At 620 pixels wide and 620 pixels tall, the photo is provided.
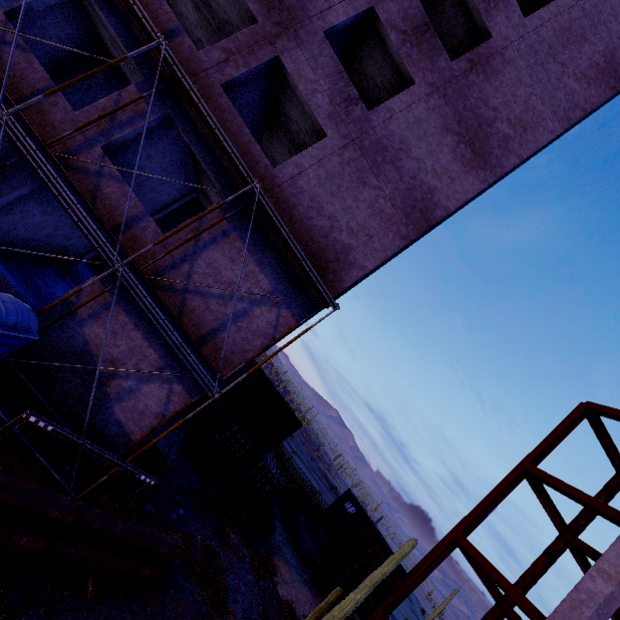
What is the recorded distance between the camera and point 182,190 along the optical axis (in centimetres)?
1626

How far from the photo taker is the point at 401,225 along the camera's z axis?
11.4 metres

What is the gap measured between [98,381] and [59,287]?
7.25 metres

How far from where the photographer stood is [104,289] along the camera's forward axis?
9.16 metres

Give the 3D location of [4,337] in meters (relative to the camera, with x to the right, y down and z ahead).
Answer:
(-5.93, 0.53, 6.19)

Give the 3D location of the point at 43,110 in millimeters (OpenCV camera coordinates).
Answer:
(-7301, -5460, 8714)

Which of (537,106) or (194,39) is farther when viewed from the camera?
(194,39)

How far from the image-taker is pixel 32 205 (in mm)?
10203

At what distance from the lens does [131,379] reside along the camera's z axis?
938cm

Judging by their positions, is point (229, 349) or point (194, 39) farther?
point (194, 39)

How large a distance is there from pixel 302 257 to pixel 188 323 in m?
4.02

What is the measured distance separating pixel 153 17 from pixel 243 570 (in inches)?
780

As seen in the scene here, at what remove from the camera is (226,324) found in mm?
10007

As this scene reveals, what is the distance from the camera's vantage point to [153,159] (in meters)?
12.1

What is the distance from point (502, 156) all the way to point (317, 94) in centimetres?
750

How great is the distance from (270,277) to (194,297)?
2.42 metres

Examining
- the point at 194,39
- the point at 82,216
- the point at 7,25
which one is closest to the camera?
the point at 82,216

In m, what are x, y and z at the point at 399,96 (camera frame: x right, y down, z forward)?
(3.16, -7.54, 11.34)

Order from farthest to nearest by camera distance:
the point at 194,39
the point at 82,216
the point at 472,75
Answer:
the point at 194,39 > the point at 472,75 > the point at 82,216

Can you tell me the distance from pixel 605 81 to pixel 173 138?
18.0 metres

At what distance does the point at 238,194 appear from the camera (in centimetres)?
833

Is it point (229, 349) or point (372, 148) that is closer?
point (229, 349)

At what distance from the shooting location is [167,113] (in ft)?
31.3
